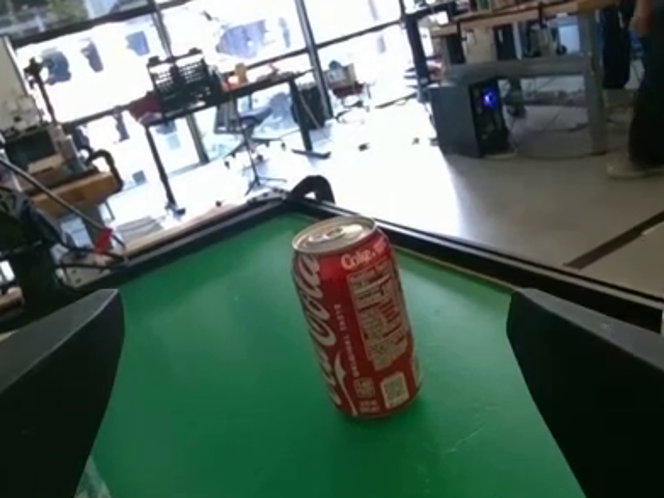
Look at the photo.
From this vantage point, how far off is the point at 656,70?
roughly 233.0 centimeters

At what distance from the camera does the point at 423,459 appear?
roughly 31.4 centimeters

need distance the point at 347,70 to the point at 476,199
roughly 235.1 centimeters

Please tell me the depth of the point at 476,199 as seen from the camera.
roughly 280.0 centimeters

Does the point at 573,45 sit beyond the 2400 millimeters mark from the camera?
yes

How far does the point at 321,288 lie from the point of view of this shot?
roughly 31.6 centimeters

